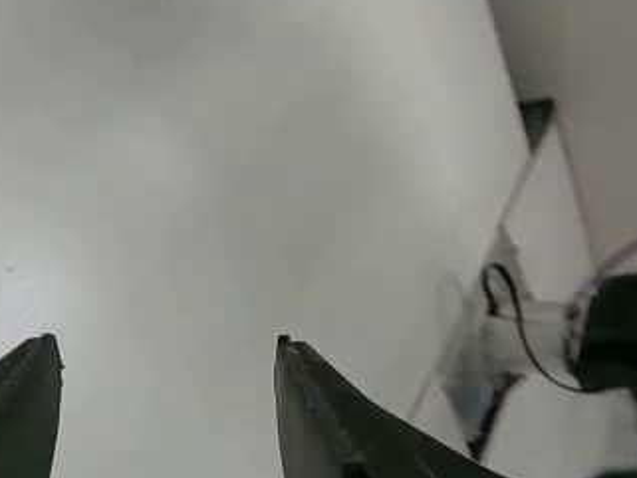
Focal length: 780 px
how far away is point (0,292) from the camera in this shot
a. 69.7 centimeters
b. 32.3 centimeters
b

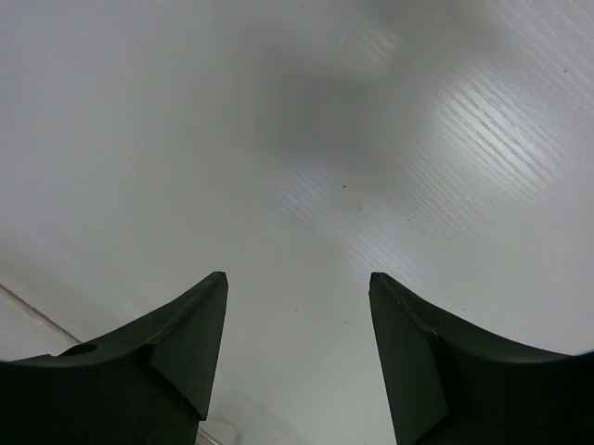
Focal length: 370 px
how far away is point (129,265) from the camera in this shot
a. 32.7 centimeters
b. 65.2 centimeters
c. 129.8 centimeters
a

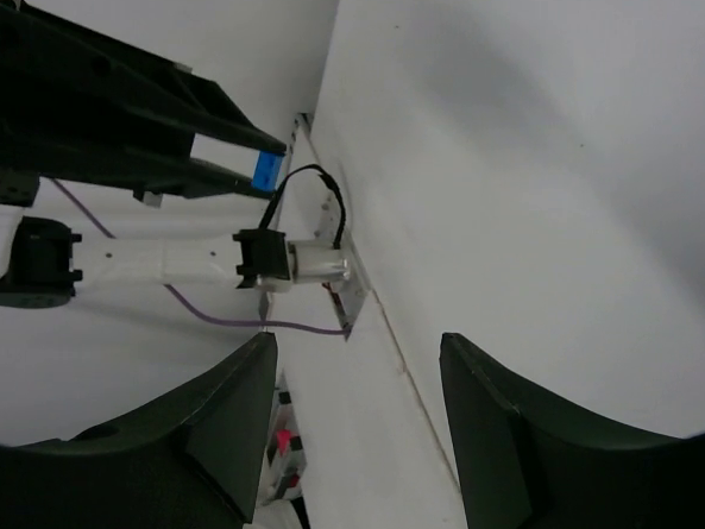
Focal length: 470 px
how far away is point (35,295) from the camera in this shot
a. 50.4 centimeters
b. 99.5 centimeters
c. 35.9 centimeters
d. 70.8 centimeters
a

